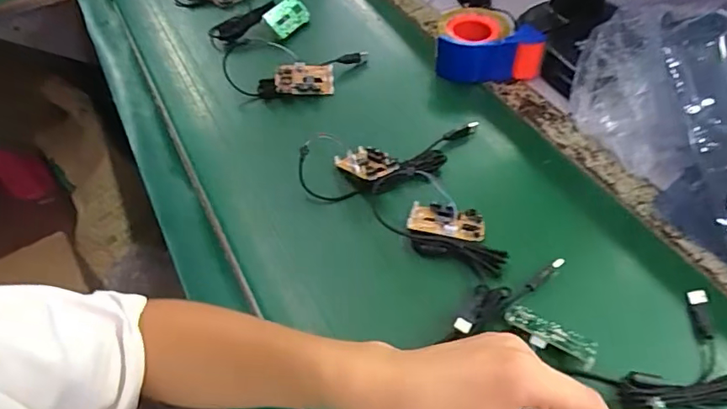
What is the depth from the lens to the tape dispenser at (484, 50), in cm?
71.9
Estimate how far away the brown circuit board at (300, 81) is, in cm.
71.2
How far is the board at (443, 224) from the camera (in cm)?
54.6
